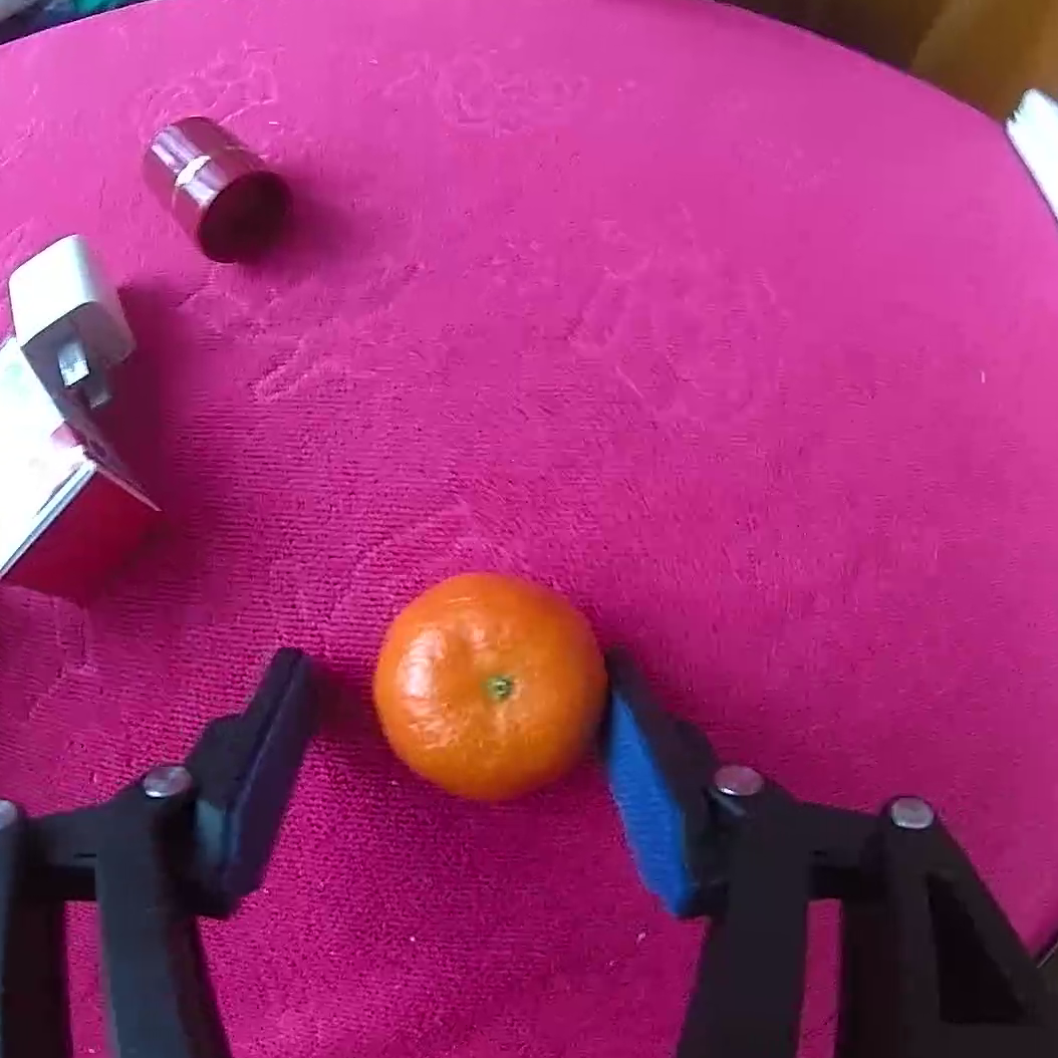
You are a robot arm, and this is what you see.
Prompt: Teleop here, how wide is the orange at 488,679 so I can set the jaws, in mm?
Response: 38 mm wide.

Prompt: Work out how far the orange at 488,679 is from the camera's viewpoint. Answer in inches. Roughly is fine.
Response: 4 in from the camera.

